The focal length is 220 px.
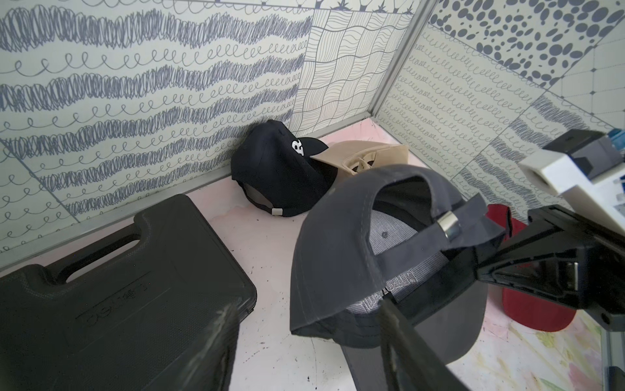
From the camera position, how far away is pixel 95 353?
0.21 m

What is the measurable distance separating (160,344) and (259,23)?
0.40m

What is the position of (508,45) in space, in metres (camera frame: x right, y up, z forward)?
(0.463, 0.312, 0.505)

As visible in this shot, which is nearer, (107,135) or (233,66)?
(107,135)

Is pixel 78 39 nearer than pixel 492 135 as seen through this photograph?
Yes

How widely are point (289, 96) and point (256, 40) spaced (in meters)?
0.14

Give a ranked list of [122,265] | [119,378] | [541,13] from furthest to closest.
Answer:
1. [541,13]
2. [122,265]
3. [119,378]

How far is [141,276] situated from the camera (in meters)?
0.25

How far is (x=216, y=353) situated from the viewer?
0.07m

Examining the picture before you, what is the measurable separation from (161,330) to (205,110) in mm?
290

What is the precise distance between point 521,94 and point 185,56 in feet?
2.32

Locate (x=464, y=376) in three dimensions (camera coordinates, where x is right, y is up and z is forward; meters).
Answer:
(0.243, -0.271, 0.340)

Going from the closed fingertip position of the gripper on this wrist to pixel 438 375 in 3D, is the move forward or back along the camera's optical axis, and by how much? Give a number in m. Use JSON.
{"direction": "back", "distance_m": 0.036}

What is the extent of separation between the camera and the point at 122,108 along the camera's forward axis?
27.9 cm

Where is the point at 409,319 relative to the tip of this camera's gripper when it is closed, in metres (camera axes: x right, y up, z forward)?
(0.095, -0.063, 0.110)

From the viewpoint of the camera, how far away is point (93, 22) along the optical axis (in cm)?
21.6

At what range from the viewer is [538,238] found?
215mm

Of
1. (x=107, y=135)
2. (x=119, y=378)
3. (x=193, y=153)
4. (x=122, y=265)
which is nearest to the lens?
(x=119, y=378)

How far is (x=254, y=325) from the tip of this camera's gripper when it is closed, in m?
0.26

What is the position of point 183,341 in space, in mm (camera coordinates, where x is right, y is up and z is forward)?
(-131, -148, 230)

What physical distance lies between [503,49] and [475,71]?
0.205 ft

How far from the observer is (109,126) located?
0.927 ft

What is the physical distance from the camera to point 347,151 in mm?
501

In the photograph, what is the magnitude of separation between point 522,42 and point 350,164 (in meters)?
0.47

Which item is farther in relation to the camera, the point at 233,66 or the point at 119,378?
the point at 233,66

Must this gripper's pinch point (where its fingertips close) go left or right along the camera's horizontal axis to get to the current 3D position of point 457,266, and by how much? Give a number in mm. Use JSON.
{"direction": "right", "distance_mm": 158}

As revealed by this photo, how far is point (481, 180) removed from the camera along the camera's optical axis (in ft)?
2.12
